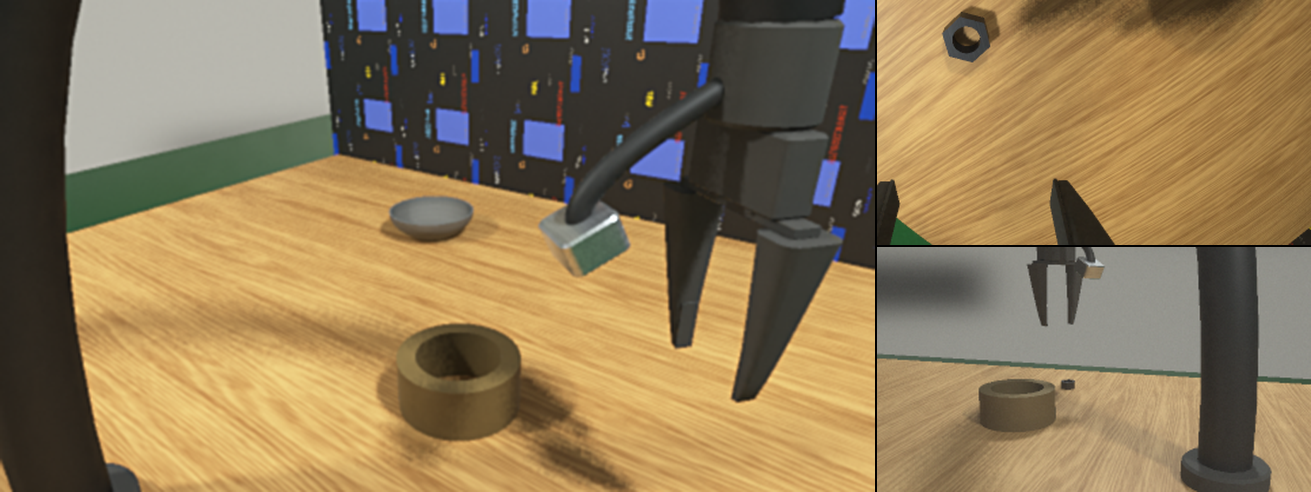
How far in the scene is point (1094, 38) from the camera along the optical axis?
22.1 centimetres

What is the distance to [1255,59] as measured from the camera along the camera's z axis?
272 millimetres

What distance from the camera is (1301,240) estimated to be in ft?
1.622

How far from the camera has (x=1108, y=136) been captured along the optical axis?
0.879ft

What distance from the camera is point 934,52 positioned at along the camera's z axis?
0.195m

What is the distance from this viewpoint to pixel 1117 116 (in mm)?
260

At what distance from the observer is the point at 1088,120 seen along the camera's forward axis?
25.4 centimetres

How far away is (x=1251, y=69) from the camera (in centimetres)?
27.7

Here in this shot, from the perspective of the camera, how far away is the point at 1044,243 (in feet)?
1.046
